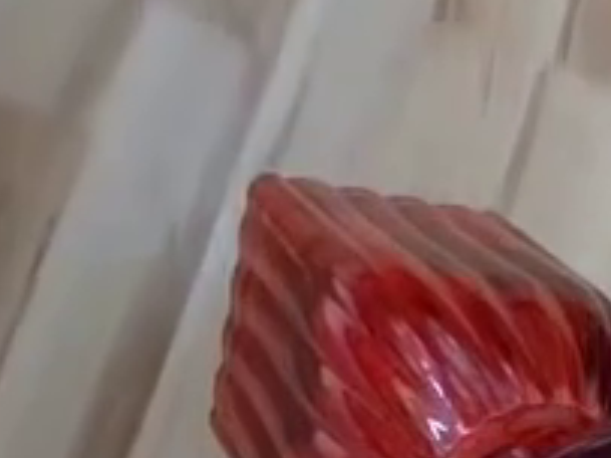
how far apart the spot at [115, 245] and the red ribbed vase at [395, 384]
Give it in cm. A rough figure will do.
It comes to 20 centimetres.
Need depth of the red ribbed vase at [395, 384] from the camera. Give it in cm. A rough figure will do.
Its depth is about 12 centimetres.
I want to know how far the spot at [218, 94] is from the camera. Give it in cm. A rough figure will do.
Its depth is about 33 centimetres.
